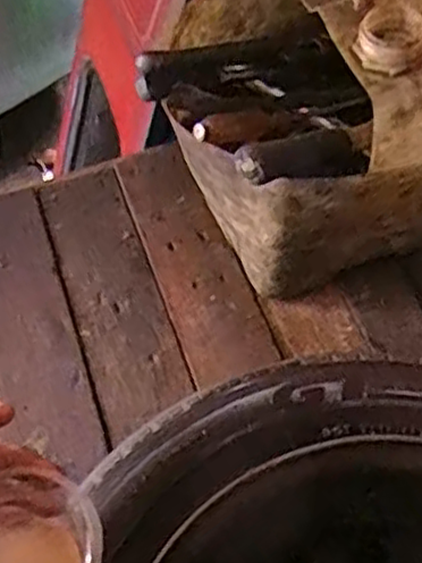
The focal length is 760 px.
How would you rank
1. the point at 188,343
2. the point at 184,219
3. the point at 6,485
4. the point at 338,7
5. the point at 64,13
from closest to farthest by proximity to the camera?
the point at 6,485 < the point at 338,7 < the point at 188,343 < the point at 184,219 < the point at 64,13

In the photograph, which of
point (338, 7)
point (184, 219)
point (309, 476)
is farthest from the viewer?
point (184, 219)

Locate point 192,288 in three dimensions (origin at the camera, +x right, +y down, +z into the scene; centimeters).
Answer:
(-2.0, 0.8, 82.6)

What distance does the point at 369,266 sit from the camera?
825 mm

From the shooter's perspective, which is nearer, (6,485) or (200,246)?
(6,485)

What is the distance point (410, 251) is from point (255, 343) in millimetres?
190

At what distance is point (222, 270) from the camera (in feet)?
2.740

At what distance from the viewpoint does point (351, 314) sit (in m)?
0.810

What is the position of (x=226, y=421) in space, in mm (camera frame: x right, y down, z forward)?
(11, 104, 574)

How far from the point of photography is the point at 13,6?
1412 millimetres

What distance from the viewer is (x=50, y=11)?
4.807 feet

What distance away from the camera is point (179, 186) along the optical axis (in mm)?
910

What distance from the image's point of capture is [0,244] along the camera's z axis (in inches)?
33.97

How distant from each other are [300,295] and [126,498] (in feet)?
1.124

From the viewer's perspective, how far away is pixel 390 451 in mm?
566

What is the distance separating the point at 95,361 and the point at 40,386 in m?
0.061

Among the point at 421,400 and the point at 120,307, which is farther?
the point at 120,307

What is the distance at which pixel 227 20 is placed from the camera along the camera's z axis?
2.669 feet

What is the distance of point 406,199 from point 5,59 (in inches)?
40.81

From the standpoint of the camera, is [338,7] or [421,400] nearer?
[421,400]

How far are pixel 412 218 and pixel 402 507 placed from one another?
0.295 metres

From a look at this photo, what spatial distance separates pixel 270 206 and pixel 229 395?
0.635 feet

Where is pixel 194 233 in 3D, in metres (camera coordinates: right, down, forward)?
(-0.019, -0.056, 0.874)
